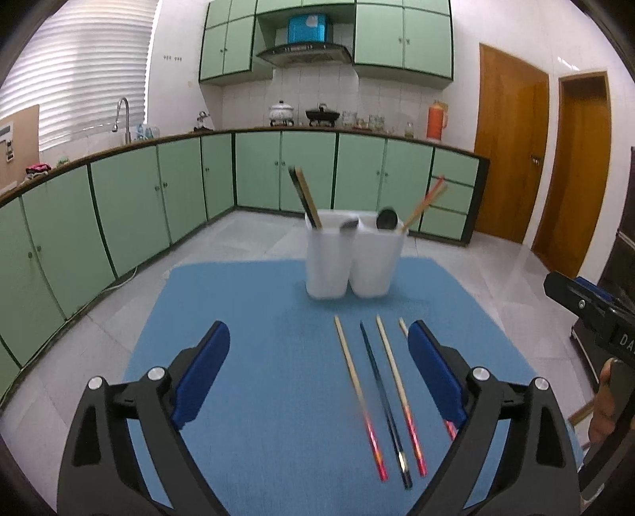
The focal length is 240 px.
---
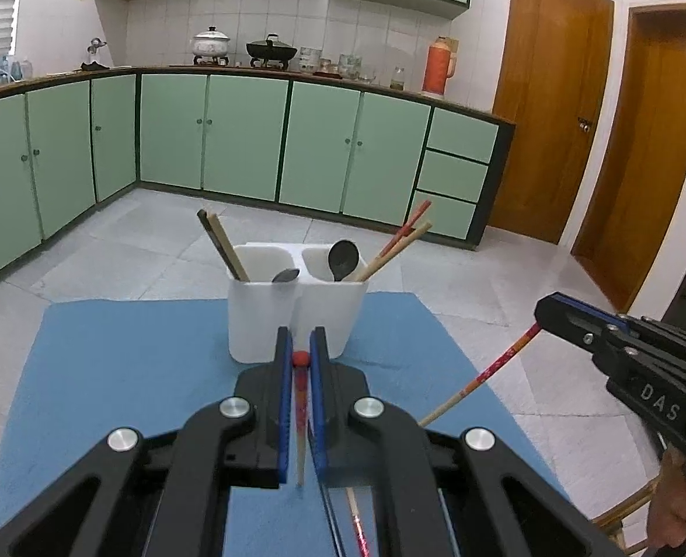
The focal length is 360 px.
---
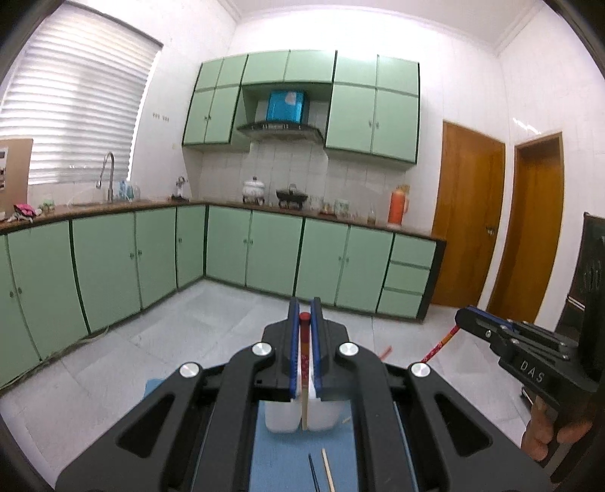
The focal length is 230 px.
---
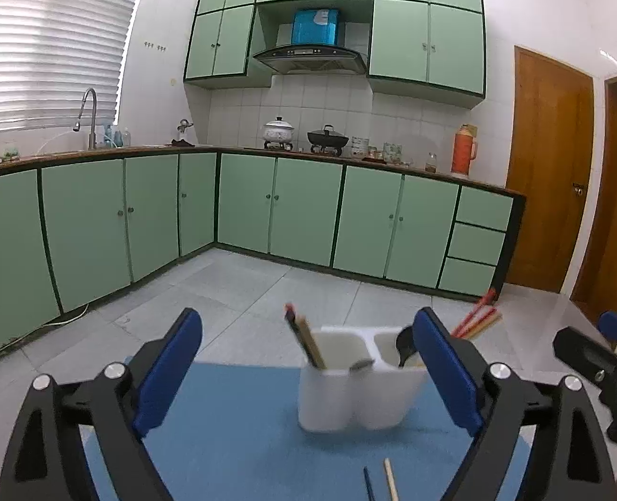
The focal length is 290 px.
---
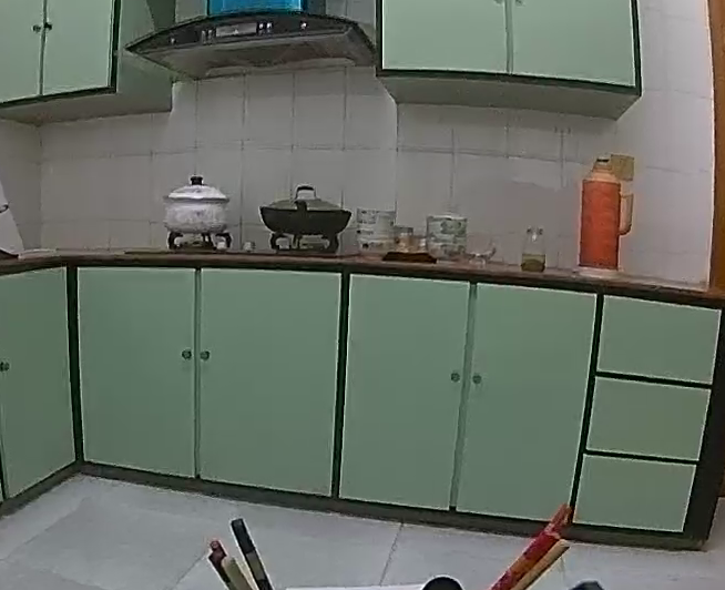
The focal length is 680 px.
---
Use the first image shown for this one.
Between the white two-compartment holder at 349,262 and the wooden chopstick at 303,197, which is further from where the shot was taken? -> The white two-compartment holder lies farther out.
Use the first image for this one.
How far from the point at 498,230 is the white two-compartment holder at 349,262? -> That's roughly 263 centimetres.
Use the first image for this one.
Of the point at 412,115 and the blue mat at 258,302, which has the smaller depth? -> The blue mat at 258,302 is nearer the lens.
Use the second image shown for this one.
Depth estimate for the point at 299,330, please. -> Its depth is about 40 centimetres.
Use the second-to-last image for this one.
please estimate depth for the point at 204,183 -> Close to 195 centimetres.
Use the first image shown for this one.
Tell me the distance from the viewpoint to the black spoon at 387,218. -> Depth: 39 centimetres.
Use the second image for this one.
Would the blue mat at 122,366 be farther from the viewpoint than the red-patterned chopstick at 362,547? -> Yes.
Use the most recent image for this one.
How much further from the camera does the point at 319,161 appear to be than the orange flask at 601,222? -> It's 63 centimetres deeper.
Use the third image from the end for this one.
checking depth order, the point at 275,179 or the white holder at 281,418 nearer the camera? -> The white holder at 281,418 sits closer.
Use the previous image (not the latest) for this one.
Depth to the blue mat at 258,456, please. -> I'd say 28 centimetres.
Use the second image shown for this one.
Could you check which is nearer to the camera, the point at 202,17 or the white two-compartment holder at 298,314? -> Should be the white two-compartment holder at 298,314.
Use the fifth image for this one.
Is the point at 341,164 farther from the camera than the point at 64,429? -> Yes.
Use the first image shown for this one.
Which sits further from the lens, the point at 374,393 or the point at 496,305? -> I think the point at 496,305.
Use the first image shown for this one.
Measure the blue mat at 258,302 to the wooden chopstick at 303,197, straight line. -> approx 19 centimetres
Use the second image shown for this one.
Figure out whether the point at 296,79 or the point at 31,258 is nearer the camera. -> Should be the point at 31,258.
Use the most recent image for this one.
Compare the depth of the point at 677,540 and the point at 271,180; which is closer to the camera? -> The point at 677,540 is nearer.
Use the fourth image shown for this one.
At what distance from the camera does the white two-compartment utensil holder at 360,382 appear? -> Its depth is about 28 centimetres.
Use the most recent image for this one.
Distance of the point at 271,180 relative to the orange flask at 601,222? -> 126 centimetres or so.
